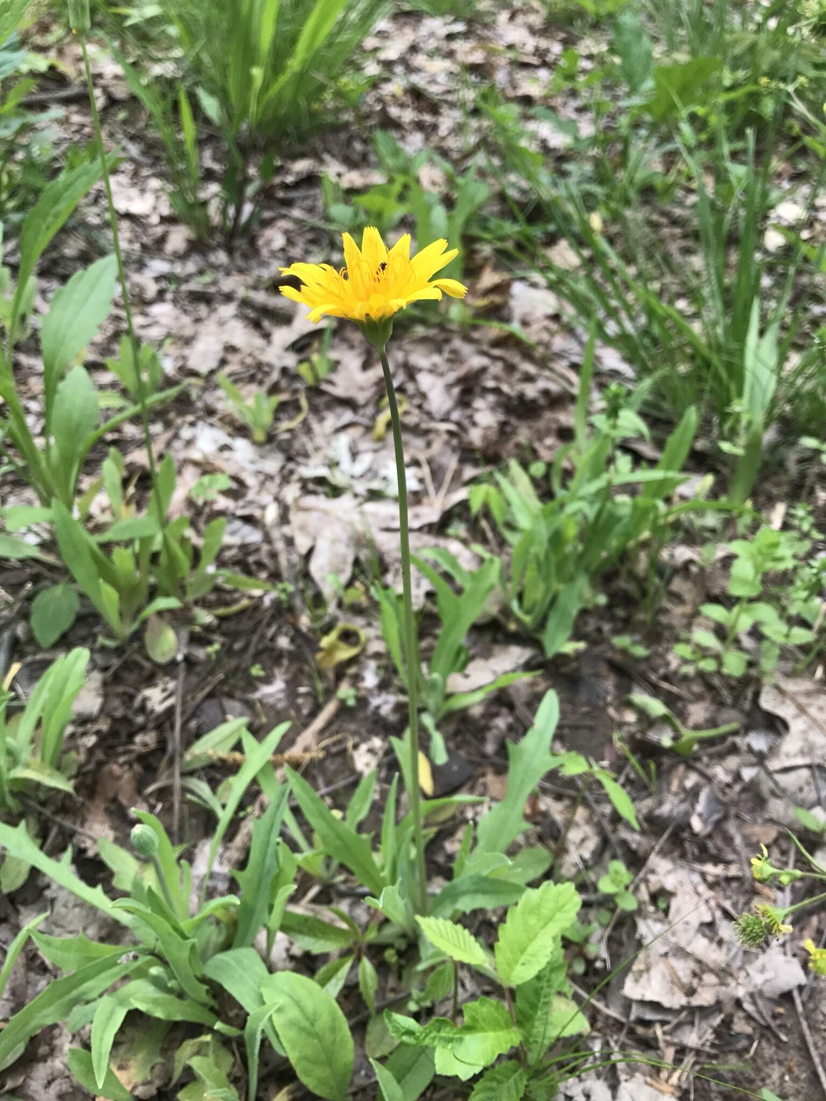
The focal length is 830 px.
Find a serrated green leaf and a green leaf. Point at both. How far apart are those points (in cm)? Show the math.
Serrated green leaf: pixel (534, 930), depth ~ 20.3 cm
Green leaf: pixel (52, 216), depth ~ 26.9 cm
Offset across the image ~ 25.1 cm
Depth offset = 26.9 - 20.3 = 6.6 cm
Total distance = sqrt(offset across the image**2 + depth offset**2) = sqrt(25.1**2 + 6.6**2) = 26.0 cm
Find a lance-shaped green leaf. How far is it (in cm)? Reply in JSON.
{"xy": [74, 320], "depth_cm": 29.4}
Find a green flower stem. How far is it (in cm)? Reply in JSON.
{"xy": [408, 642], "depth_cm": 18.8}
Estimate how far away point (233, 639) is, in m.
0.309
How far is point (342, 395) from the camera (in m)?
0.396
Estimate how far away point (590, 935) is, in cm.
24.3
